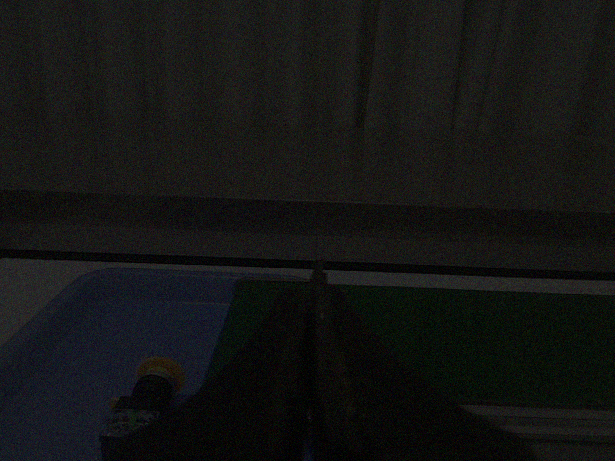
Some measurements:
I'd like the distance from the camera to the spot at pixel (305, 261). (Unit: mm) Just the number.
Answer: 636
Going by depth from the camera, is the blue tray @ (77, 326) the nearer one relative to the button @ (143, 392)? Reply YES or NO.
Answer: NO
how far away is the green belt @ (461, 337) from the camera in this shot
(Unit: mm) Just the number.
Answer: 371
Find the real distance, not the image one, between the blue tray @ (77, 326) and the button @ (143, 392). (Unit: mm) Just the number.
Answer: 166
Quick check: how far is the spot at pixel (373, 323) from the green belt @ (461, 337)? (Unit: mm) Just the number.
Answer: 69
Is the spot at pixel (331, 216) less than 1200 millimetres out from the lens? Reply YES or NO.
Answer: YES
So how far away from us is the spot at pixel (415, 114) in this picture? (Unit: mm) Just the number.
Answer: 1205
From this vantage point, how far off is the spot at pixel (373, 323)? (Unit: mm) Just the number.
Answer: 384
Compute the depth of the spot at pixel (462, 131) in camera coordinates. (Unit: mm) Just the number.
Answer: 1193
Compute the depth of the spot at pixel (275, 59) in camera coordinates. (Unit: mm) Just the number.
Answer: 1186
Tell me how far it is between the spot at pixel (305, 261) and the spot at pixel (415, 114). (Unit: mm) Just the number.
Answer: 706
